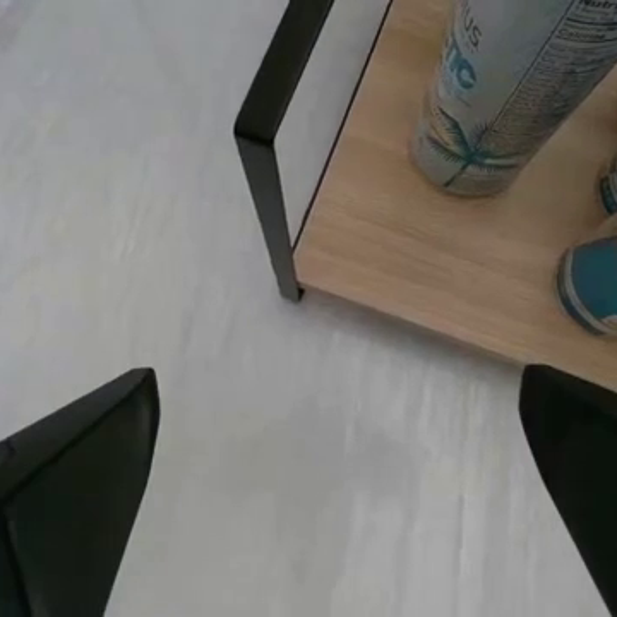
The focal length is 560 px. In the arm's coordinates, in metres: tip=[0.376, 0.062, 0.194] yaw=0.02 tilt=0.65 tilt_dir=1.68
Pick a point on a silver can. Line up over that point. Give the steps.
Silver can: at (533, 50)
Going straight down, the gripper lands at: (334, 447)
Error right in the image ≈ 0.060 m
Error up in the image ≈ 0.109 m
Image right, in the arm's axes = (cos(yaw), sin(yaw)) = (cos(0.02), sin(0.02)) = (1.000, 0.020)
Image up, in the arm's axes = (-sin(yaw), cos(yaw)) = (-0.020, 1.000)
Move = error right × image right + error up × image up = 0.060 × (1.000, 0.020) + 0.109 × (-0.020, 1.000) = (0.058, 0.110) m
Target = tip + move = (0.376, 0.062) + (0.058, 0.110) = (0.434, 0.172) m
Length of the move = √(0.058² + 0.110²) = 0.124 m
Already lined up (within 0.02 m)? 0.124 ≥ 0.02, so no
